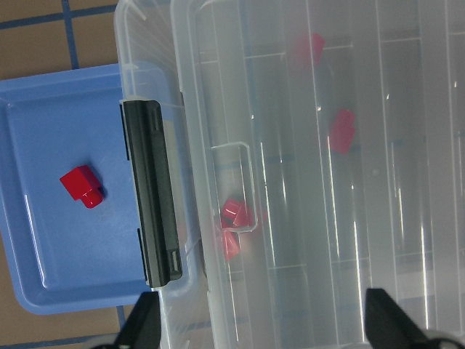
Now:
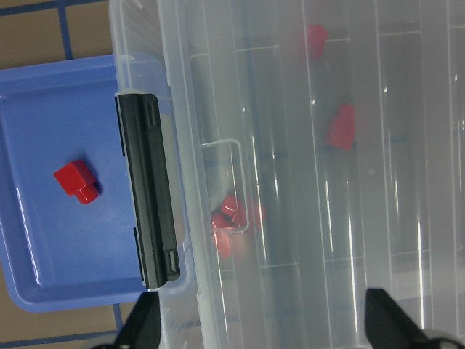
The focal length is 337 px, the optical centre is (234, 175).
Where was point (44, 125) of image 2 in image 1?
[51, 132]
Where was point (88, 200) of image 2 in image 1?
[93, 204]
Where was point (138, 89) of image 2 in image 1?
[142, 96]
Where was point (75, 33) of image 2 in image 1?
[81, 43]
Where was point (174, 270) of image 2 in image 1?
[176, 269]
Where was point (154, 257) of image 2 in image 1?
[157, 257]
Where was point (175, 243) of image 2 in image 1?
[177, 244]
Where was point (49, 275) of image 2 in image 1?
[54, 279]
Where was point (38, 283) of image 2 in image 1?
[44, 286]
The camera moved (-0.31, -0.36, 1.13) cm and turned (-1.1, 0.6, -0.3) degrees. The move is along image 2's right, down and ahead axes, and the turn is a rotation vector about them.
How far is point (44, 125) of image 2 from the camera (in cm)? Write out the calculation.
Match in image 1: (51, 132)
Lens distortion: small
With the camera's turn undone = (51, 132) rotated by (1.1, -0.6, 0.3) degrees = (46, 124)
Parallax in x = 46 - 44 = 2 px, too small to triangulate
Estimated depth: about 46.9 cm
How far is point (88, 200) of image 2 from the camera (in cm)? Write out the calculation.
Match in image 1: (93, 204)
Lens distortion: small
With the camera's turn undone = (93, 204) rotated by (1.1, -0.6, 0.3) degrees = (89, 197)
Parallax in y = 197 - 200 = -3 px, too small to triangulate
Estimated depth: about 46.2 cm
